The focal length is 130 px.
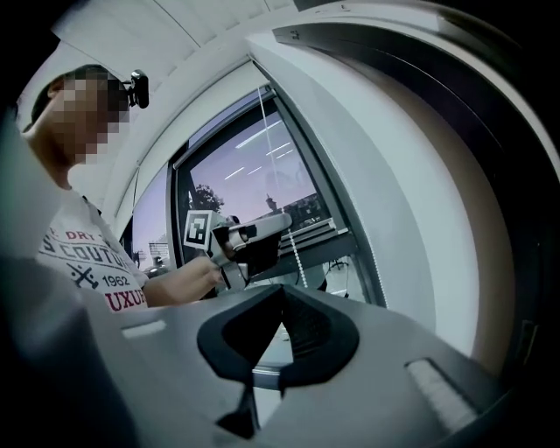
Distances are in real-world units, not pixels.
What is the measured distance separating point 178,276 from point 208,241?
4.42 inches

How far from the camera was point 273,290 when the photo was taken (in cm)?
9.7

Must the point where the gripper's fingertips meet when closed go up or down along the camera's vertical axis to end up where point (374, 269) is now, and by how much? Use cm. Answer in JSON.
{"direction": "down", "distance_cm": 8.4}

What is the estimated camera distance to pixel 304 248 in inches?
17.29

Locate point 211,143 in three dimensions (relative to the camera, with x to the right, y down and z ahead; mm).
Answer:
(-444, -482, 686)

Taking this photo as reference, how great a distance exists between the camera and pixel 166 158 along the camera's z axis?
732 mm

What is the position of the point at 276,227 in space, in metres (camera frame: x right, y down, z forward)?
(-0.012, 0.009, 0.207)

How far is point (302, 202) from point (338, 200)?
13.0 cm

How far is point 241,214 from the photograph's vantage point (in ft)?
1.836

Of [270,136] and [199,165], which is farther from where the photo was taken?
[199,165]

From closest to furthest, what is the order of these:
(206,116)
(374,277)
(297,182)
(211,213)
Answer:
(211,213) → (374,277) → (297,182) → (206,116)

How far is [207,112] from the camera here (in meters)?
0.637

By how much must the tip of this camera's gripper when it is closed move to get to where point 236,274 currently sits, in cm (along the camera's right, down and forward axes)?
(-7.0, 3.4, 9.7)

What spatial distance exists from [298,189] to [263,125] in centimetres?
41.0

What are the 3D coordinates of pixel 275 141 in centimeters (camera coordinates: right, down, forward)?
(-3.8, -37.1, 55.1)

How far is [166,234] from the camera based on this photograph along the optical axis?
644 millimetres

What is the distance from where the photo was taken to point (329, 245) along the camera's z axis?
1.361ft

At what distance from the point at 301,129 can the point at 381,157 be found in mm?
444

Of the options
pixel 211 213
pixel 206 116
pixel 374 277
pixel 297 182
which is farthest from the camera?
pixel 206 116

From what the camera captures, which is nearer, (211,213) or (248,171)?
(211,213)

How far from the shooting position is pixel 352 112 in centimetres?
15.4

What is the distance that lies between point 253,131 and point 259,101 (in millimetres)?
184

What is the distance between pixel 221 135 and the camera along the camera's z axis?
665 mm

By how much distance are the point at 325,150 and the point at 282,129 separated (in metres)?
0.285

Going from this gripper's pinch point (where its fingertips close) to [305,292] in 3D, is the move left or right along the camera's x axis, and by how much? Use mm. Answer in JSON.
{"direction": "right", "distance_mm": 23}

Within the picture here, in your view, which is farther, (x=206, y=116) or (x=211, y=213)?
(x=206, y=116)

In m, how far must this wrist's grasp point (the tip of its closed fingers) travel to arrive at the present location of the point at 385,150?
0.204
